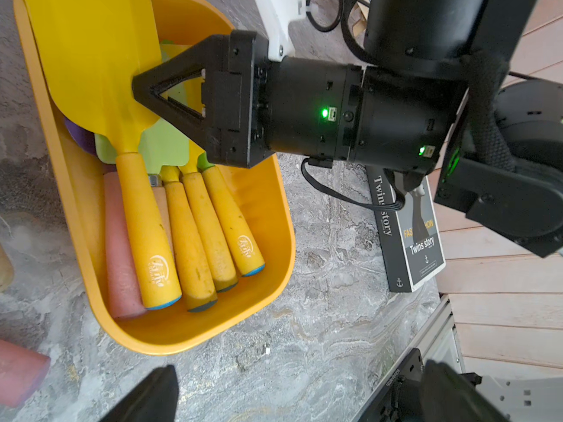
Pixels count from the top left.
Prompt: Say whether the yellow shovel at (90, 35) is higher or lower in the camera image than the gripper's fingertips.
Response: Higher.

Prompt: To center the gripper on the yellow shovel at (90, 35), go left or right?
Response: Left.

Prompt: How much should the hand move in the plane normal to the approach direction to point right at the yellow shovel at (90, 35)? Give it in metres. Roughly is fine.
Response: Left: 0.12 m; up: 0.10 m.

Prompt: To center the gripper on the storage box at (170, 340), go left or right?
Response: Left.

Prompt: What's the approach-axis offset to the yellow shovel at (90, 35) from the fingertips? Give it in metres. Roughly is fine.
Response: About 0.13 m.

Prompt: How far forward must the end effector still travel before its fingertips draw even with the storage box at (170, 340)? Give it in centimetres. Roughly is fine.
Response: About 7 cm.

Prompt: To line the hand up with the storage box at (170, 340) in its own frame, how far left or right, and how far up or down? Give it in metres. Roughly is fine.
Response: Left: 0.08 m; down: 0.07 m.

